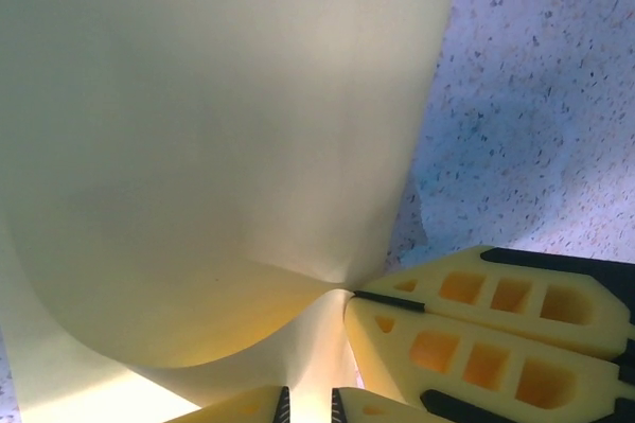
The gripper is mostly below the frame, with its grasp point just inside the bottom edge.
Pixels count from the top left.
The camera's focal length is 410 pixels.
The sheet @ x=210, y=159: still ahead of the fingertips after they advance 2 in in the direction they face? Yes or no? No.
